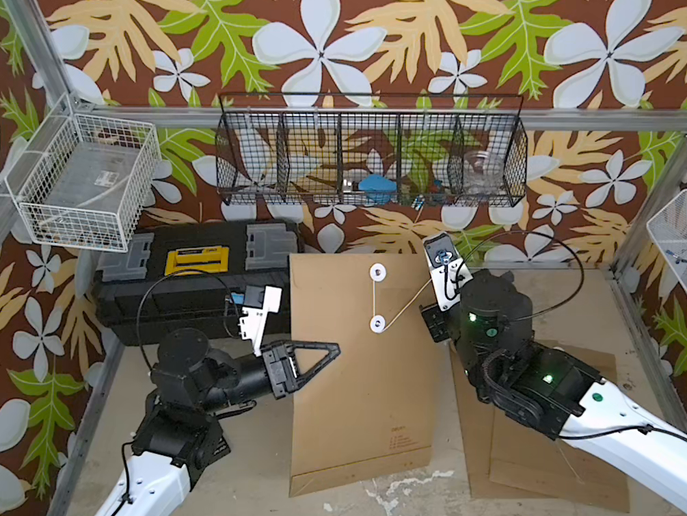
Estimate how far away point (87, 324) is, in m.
1.032
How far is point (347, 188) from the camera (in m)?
0.957
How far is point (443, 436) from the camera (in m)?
0.949
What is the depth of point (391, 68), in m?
0.894
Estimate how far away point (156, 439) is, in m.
0.561
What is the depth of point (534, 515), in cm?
86.4
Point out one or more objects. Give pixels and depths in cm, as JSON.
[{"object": "white wire basket", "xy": [83, 181], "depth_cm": 86.3}, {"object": "black wire basket", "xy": [342, 150], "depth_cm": 99.1}, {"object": "blue object in basket", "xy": [380, 188], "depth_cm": 96.1}]
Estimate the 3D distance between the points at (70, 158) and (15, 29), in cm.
20.5
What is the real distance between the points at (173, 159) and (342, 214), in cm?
37.9
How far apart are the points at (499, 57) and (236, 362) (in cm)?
69.5
